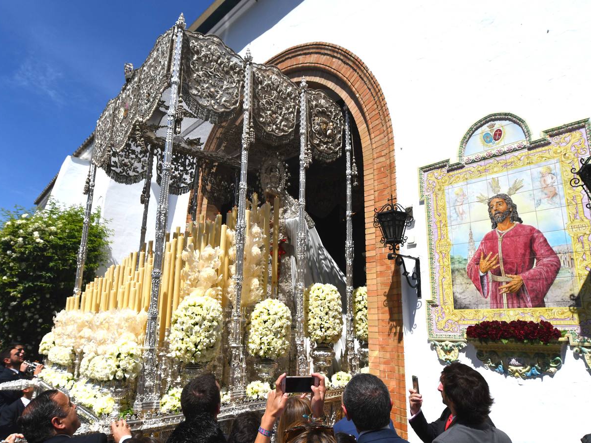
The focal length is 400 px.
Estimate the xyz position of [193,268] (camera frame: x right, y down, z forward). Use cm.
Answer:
(-135, 62, 535)

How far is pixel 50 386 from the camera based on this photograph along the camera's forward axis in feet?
17.2

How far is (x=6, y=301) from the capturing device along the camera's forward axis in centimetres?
969

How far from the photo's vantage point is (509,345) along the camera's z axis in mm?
4158

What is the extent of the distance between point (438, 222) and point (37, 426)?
443cm

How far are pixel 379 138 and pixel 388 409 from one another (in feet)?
15.5

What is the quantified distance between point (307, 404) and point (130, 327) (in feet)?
11.5

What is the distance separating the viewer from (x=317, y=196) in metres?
10.00

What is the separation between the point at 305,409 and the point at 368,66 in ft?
18.6

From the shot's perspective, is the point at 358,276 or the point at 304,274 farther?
the point at 358,276

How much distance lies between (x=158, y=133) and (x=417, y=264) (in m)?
5.13

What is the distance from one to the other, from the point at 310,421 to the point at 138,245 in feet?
38.0

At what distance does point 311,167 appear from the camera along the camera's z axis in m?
9.77

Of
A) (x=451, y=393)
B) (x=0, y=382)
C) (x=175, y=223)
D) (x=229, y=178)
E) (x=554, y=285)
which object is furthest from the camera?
(x=175, y=223)

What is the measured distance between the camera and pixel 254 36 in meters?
8.89

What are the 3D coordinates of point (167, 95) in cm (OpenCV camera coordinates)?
(-194, -192, 613)

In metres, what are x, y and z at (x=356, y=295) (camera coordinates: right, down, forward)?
(0.95, 1.15, 6.19)

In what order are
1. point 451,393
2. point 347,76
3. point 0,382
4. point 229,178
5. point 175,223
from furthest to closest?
point 175,223, point 229,178, point 347,76, point 0,382, point 451,393

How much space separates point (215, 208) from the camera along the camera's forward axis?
8.74 metres

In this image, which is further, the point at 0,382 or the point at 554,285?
the point at 0,382

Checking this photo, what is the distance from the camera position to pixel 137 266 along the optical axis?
721 centimetres

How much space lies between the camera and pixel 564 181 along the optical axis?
161 inches

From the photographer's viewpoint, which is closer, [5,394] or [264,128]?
[5,394]
